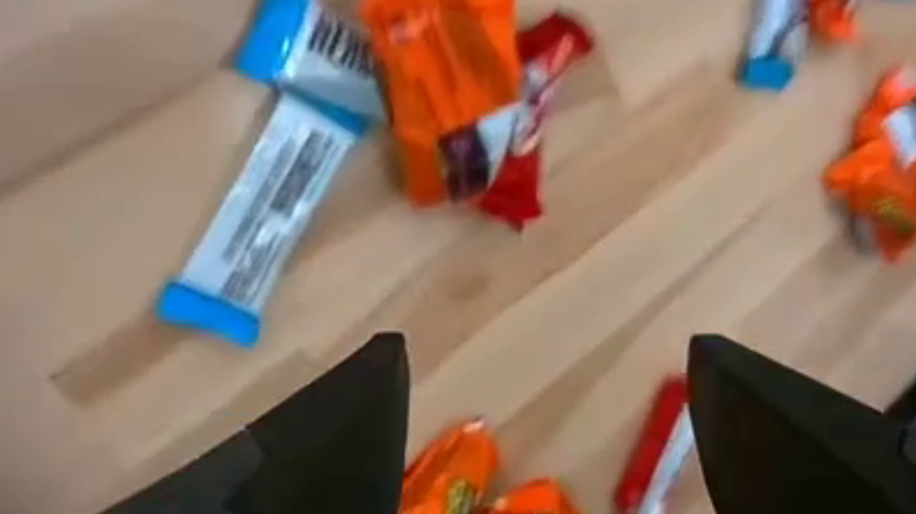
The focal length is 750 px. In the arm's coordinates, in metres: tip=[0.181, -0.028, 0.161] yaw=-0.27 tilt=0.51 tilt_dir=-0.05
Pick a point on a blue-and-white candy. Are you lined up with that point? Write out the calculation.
Blue-and-white candy: at (267, 209)
Spot straight below the gripper: (275, 185)
Offset right in the picture ≈ -0.003 m
Offset up in the picture ≈ -0.008 m
Picture right, in the arm's axes = (cos(yaw), sin(yaw)) = (cos(-0.27), sin(-0.27)) = (0.964, -0.267)
Picture up, in the arm's axes = (-sin(yaw), cos(yaw)) = (0.267, 0.964)
Move = offset right * picture right + offset up * picture up = -0.003 * (0.964, -0.267) + (-0.008) * (0.267, 0.964) = (-0.005, -0.007) m
Target = tip + move = (0.181, -0.028) + (-0.005, -0.007) = (0.176, -0.035) m
Distance to move = sqrt((-0.005)^2 + (-0.007)^2) = 0.009 m
Lined up (within 0.02 m)? 0.009 < 0.02, so yes
